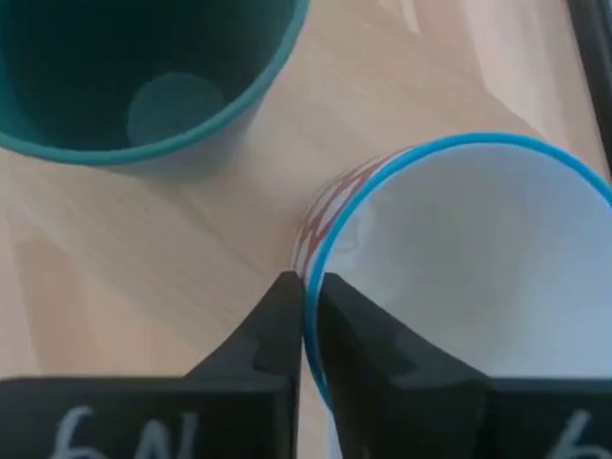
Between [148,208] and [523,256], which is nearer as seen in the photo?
[523,256]

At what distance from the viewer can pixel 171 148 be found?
0.074 meters

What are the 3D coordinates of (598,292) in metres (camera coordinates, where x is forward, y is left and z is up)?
(0.116, -0.079, -0.017)

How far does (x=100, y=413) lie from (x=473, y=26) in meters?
0.385

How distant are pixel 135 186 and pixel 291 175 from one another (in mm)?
74

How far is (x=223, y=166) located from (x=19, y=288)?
0.203 meters

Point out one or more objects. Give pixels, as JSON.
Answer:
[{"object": "teal cup", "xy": [96, 77]}]

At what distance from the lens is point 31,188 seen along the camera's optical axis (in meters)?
0.181

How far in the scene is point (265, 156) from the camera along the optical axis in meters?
0.196

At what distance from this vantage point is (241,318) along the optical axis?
194mm

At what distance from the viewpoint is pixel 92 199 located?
18.5 cm

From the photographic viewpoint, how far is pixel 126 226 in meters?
0.187

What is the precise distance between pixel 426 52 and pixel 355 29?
0.037 m

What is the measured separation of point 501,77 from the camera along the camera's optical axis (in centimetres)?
34.4

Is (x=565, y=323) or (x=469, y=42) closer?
(x=565, y=323)

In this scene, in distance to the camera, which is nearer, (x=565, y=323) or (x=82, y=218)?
(x=565, y=323)

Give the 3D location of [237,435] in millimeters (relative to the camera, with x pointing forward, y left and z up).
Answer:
(34, 6, -17)

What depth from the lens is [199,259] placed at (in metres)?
0.191
